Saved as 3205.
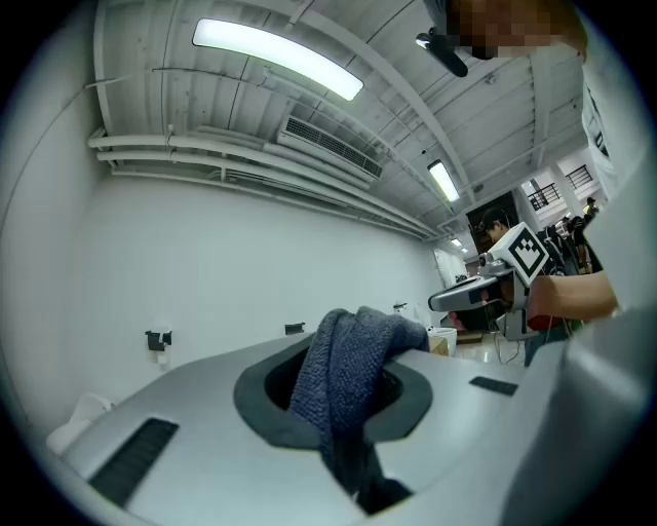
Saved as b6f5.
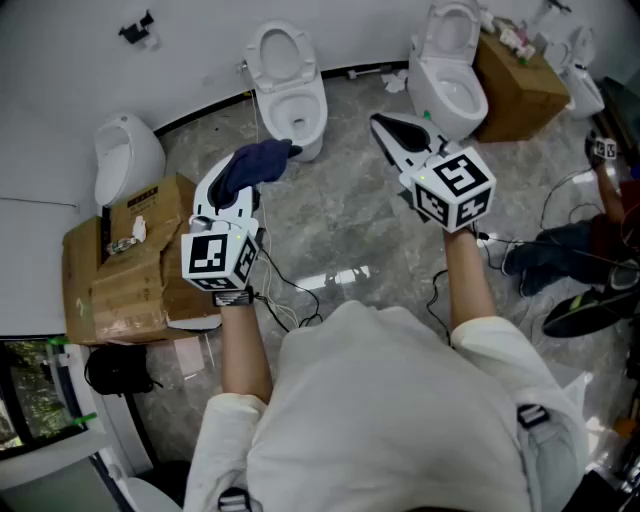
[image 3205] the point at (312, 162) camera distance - 4.8 ft
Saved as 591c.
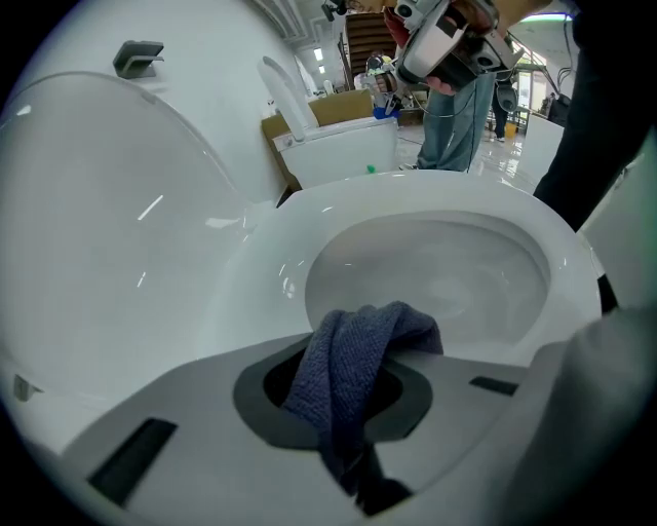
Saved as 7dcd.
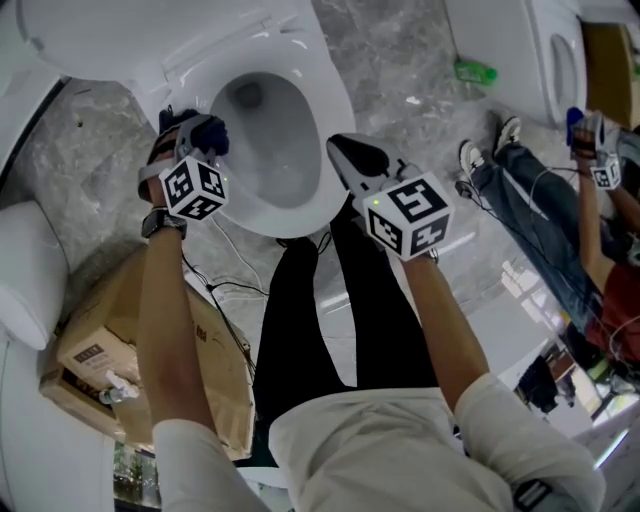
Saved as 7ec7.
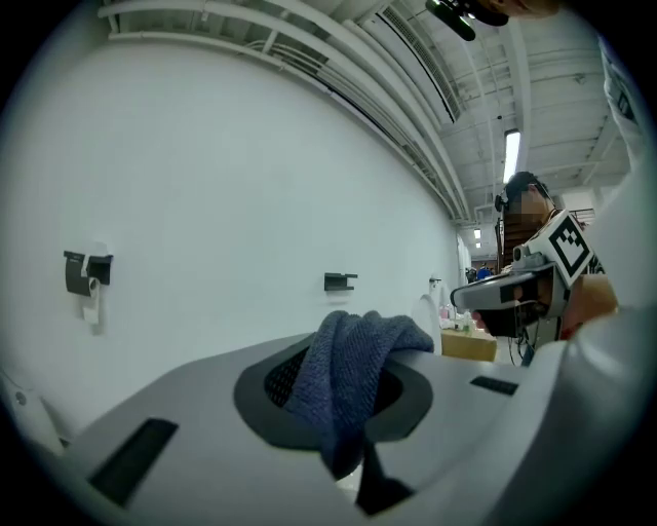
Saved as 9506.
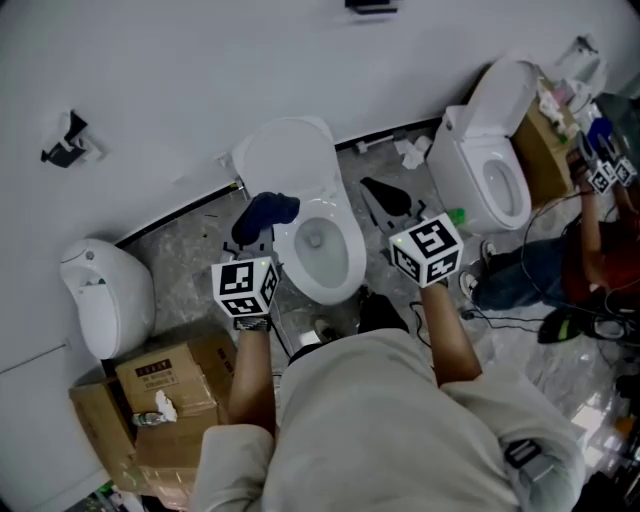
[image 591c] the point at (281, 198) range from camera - 3.7 ft
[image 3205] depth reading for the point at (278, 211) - 5.7 ft
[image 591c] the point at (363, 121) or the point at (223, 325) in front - The point at (223, 325)
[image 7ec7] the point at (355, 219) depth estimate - 3.4 ft
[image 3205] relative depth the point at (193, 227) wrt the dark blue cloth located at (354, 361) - 3.5 ft
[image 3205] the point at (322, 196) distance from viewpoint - 6.7 ft
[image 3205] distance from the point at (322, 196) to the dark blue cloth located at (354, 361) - 7.1 ft
